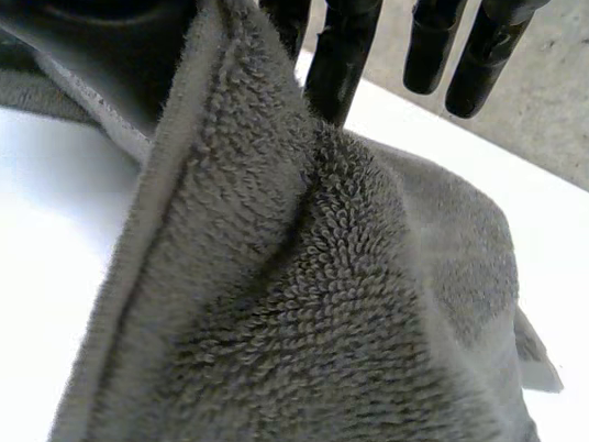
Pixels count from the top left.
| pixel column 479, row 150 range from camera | 60.1 centimetres |
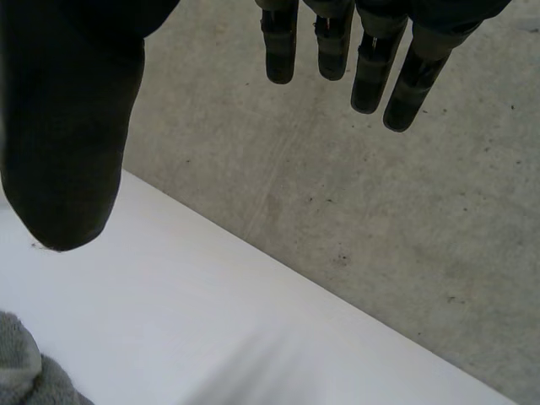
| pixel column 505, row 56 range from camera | 54.9 centimetres |
